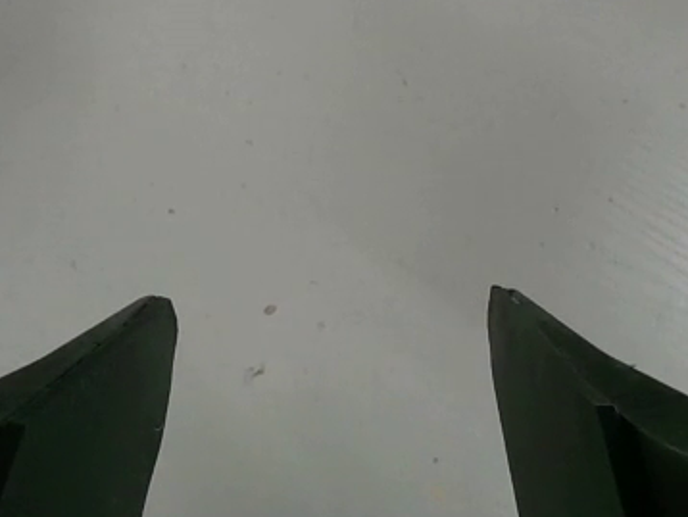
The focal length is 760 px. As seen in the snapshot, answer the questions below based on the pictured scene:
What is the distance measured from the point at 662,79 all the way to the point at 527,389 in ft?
0.72

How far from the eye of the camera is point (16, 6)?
414 millimetres

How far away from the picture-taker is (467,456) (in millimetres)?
290

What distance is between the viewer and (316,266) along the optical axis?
1.069ft

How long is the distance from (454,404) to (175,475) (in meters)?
0.12

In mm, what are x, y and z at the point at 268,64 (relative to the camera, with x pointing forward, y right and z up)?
(354, -36, 92)

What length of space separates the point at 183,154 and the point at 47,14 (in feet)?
0.42

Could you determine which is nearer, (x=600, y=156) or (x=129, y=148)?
(x=600, y=156)

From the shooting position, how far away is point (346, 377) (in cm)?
31.1

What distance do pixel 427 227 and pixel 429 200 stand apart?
11 mm

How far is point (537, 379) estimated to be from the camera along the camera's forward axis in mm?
113

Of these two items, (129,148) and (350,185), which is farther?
(129,148)

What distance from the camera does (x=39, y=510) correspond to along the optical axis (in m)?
0.09

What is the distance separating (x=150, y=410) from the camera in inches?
5.30

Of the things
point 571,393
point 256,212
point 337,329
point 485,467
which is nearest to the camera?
point 571,393

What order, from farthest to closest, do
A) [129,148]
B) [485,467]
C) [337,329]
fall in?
[129,148] → [337,329] → [485,467]

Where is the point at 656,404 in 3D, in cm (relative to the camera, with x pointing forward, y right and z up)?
(8.9, 3.6, -1.7)

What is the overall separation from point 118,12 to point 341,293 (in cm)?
19.7

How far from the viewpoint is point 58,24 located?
402 mm

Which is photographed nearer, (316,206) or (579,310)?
(579,310)

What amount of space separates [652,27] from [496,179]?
8.8cm

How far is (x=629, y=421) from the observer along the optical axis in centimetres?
8.4

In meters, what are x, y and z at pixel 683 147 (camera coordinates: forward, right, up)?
(0.286, 0.130, 0.043)
